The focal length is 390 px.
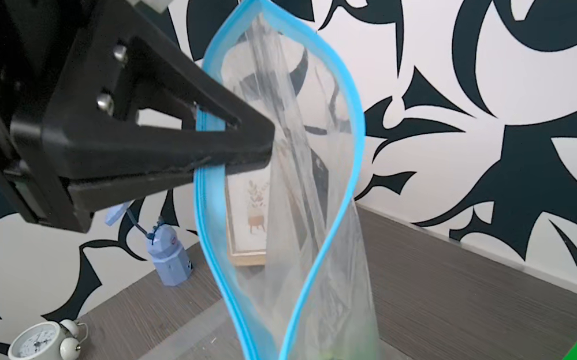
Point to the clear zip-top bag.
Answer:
[321, 263]

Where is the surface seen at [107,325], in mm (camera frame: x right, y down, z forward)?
(-307, 230, 621)

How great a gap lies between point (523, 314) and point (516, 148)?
199mm

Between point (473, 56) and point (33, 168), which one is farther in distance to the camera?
point (473, 56)

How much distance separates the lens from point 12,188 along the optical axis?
0.447 feet

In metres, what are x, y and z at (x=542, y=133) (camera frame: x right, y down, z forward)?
(0.309, -0.049, 0.494)

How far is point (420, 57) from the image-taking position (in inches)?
23.33

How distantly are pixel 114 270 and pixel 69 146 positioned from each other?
0.709 meters

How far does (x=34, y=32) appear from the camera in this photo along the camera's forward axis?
12.6 centimetres

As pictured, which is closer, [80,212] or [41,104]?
[41,104]

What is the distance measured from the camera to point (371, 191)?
767 mm

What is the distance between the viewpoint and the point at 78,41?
0.462ft

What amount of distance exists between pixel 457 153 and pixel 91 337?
64.1cm

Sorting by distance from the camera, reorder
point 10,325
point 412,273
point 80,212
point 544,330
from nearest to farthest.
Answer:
point 80,212
point 544,330
point 412,273
point 10,325

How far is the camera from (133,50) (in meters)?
0.155

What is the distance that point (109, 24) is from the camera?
148 millimetres

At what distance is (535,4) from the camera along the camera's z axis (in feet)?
1.506

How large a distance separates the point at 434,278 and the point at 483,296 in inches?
2.64
